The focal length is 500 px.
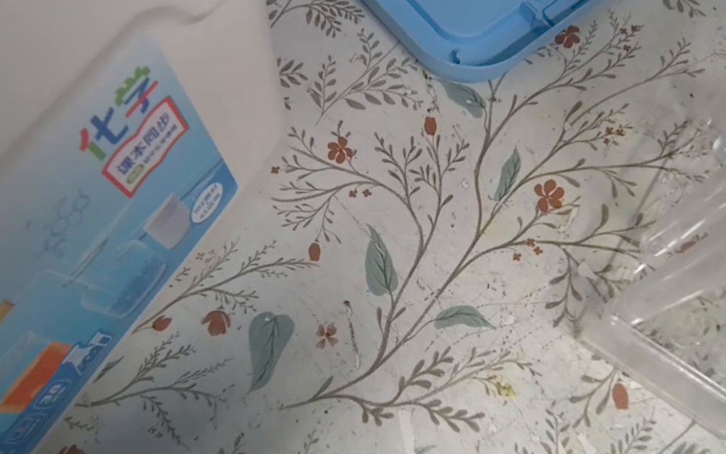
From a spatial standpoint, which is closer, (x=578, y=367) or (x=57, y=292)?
(x=57, y=292)

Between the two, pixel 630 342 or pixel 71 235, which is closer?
pixel 71 235

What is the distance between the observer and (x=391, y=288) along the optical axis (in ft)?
0.762

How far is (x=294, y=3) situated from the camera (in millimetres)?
289

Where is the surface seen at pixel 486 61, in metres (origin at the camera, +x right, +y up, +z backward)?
(0.067, 0.080, -0.267)

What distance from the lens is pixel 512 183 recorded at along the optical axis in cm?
24.6

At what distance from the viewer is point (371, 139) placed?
25.9 cm

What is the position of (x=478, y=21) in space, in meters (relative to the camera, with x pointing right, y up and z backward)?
(0.063, 0.101, -0.272)

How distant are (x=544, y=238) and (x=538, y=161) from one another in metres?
0.039

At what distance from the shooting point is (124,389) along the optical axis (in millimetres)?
224

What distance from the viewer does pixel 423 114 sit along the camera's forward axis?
0.262 meters

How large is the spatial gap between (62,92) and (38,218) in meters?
0.035

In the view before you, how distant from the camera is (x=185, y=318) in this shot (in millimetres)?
233

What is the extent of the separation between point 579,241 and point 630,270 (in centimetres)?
2.7

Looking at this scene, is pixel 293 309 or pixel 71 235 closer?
pixel 71 235

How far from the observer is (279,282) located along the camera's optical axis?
236mm

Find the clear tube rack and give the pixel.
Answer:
[698, 357]
